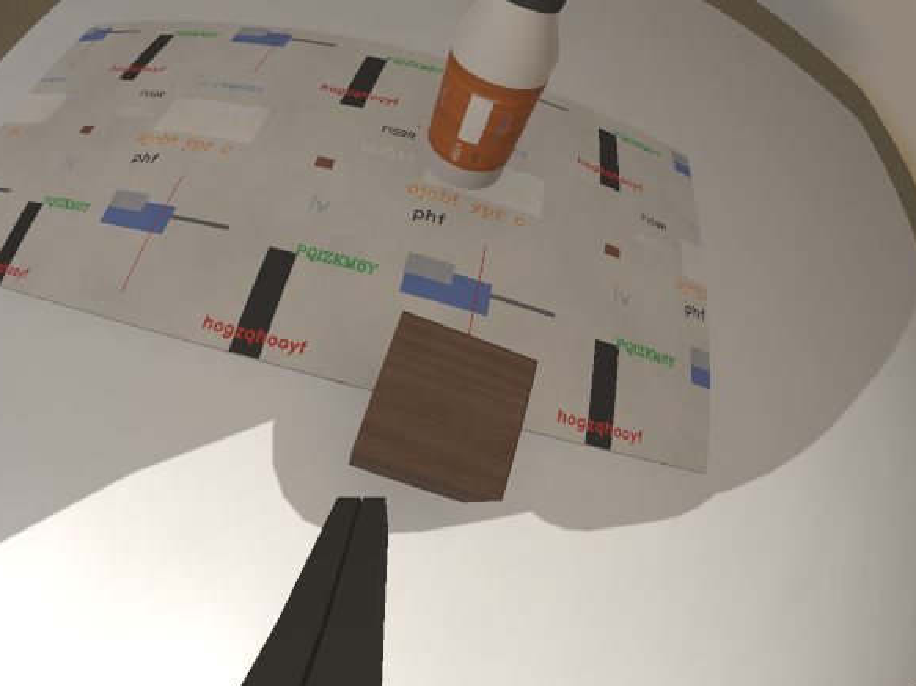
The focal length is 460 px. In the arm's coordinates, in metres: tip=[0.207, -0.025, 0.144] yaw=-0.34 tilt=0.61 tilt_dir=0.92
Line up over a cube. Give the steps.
Cube: at (445, 412)
Where the gripper would land, going straight down: (358, 509)
Offset right in the picture ≈ 0.025 m
Offset up in the picture ≈ 0.030 m
Picture right, in the arm's axes = (cos(yaw), sin(yaw)) = (cos(-0.34), sin(-0.34)) = (0.943, -0.333)
Picture up, in the arm's axes = (-sin(yaw), cos(yaw)) = (0.333, 0.943)
Move = offset right × picture right + offset up × picture up = 0.025 × (0.943, -0.333) + 0.030 × (0.333, 0.943) = (0.034, 0.020) m
New position = tip + move = (0.207, -0.025) + (0.034, 0.020) = (0.241, -0.005) m
Length of the move = √(0.034² + 0.020²) = 0.039 m
Already lined up (within 0.02 m)? 0.039 ≥ 0.02, so no
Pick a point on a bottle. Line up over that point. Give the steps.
Bottle: at (490, 88)
Where the gripper would land, going straight down: (358, 509)
Offset right in the picture ≈ 0.046 m
Offset up in the picture ≈ 0.160 m
Picture right, in the arm's axes = (cos(yaw), sin(yaw)) = (cos(-0.34), sin(-0.34)) = (0.943, -0.333)
Picture up, in the arm's axes = (-sin(yaw), cos(yaw)) = (0.333, 0.943)
Move = offset right × picture right + offset up × picture up = 0.046 × (0.943, -0.333) + 0.160 × (0.333, 0.943) = (0.097, 0.136) m
New position = tip + move = (0.207, -0.025) + (0.097, 0.136) = (0.304, 0.111) m
Length of the move = √(0.097² + 0.136²) = 0.167 m
Already lined up (within 0.02 m)? 0.167 ≥ 0.02, so no
